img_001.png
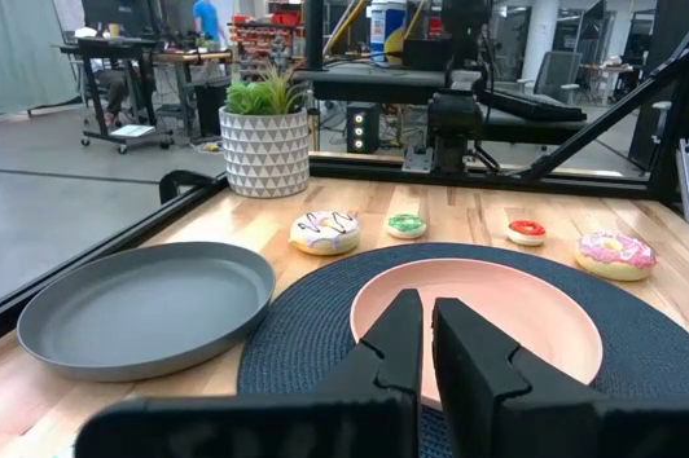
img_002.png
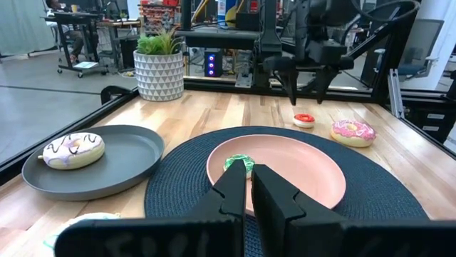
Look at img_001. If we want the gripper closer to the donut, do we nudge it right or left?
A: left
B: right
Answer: B
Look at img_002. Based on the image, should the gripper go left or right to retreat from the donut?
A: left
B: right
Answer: A
